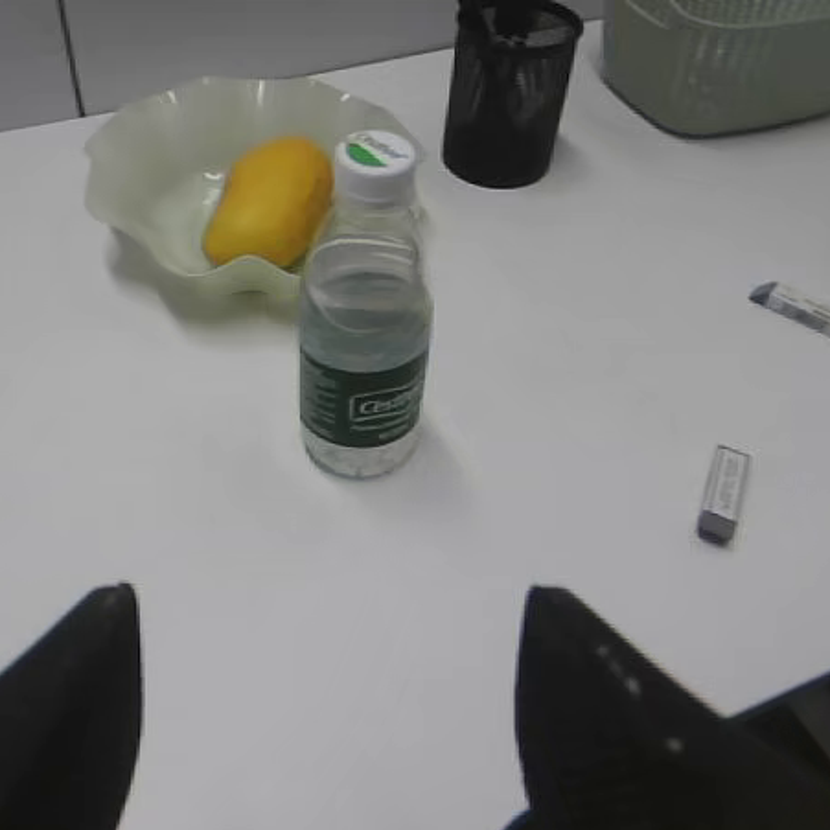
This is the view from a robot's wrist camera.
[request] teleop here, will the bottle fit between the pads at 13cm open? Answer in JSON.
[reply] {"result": true}
